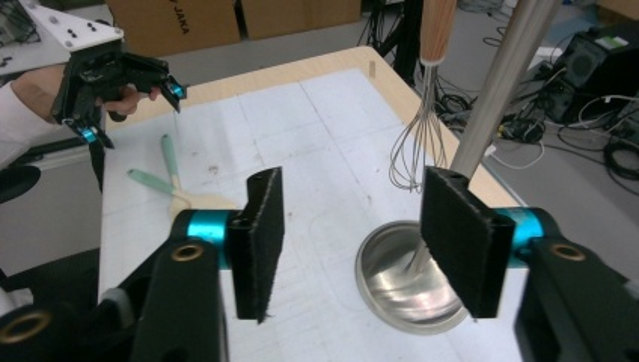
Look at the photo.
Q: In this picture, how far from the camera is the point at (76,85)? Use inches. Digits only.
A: 15.4
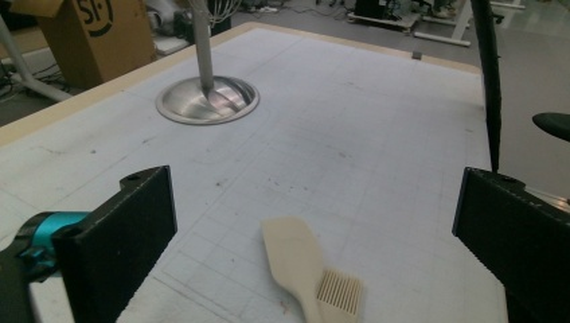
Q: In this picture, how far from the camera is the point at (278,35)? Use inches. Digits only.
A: 26.4
